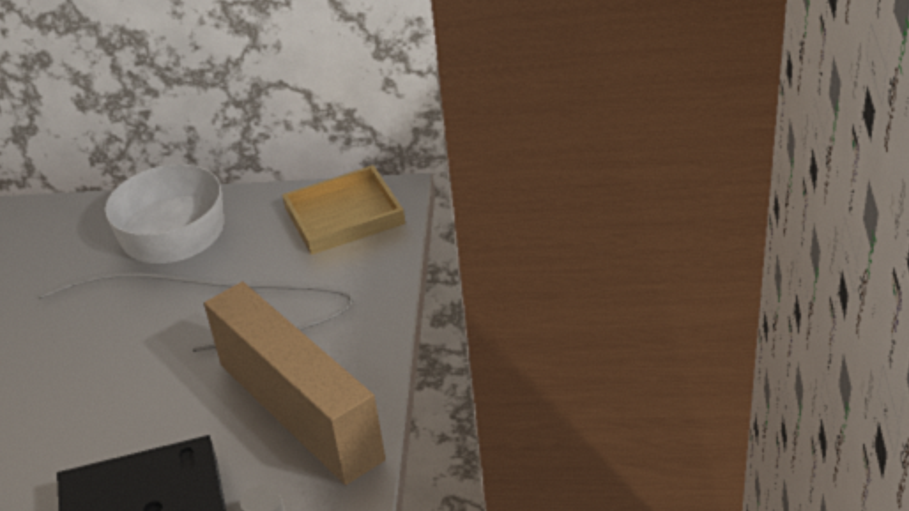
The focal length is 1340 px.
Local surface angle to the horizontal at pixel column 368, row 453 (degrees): 90
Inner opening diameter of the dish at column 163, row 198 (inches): 4
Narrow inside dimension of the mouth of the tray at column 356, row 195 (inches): 3
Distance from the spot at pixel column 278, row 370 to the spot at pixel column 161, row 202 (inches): 15
